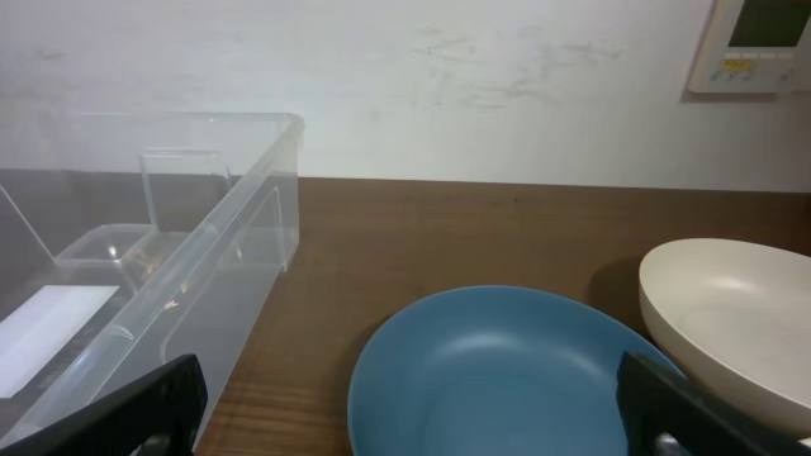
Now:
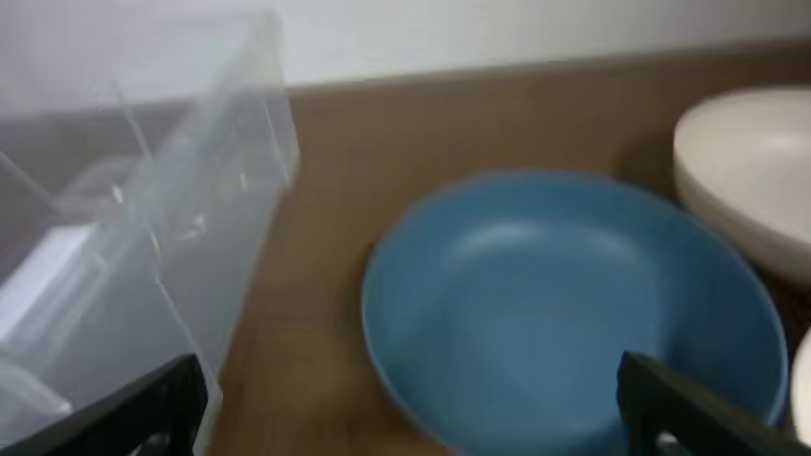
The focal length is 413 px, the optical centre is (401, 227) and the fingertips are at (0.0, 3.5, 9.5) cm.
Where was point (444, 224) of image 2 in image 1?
[432, 325]
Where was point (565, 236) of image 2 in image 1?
[542, 351]
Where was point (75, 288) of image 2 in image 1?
[99, 358]
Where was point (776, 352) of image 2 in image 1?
out of view
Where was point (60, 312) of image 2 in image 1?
[80, 380]
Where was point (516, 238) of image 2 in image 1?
[498, 347]
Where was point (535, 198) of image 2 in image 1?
[517, 311]
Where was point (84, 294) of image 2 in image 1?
[108, 363]
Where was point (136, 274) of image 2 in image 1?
[149, 345]
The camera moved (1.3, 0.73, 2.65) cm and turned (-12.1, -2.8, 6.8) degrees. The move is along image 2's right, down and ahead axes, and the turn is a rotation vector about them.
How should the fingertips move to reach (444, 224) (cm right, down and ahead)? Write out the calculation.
Same point in image 1: (432, 325)
Lens distortion: small
With the camera's turn undone = (432, 325) rotated by (12.1, 2.8, -6.8) degrees = (457, 231)
Parallax in x = 457 - 444 = 13 px
Pixels from centre = 457 - 401 = 56 px
Depth = (focal length * move right - pixels from centre * move ahead) / parallax = (413 * 1.3 - 56 * 2.65) / 13 = (536.9 - 148.4) / 13 = 388.5 / 13 = 29.9 cm
Right of the camera = (x - centre x) * depth / focal length = (444 - 401) * 29.9 / 413 = 3.1 cm
Down from the camera = (y - centre y) * depth / focal length = (224 - 227) * 29.9 / 413 = -0.2 cm
From the fingertips = (right, down, depth) - fingertips = (3.1, -0.2, 29.9) - (0.0, 3.5, 9.5) = (3.1, -3.7, 20.4) cm
Is that point where the fingertips would close? no
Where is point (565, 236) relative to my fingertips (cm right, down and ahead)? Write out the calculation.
Same point in image 1: (542, 351)
Lens distortion: small
With the camera's turn undone = (542, 351) rotated by (12.1, 2.8, -6.8) degrees = (568, 244)
Parallax in y = 244 - 236 = 8 px, too small to triangulate
Depth by eye ≈ 29.2 cm
Right of the camera = (x - centre x) * depth / focal length = (565 - 401) * 29.2 / 413 = 11.6 cm
Down from the camera = (y - centre y) * depth / focal length = (236 - 227) * 29.2 / 413 = 0.6 cm
From the fingertips = (right, down, depth) - fingertips = (11.6, 0.6, 29.2) - (0.0, 3.5, 9.5) = (11.6, -2.9, 19.7) cm
Is that point where the fingertips would close? no
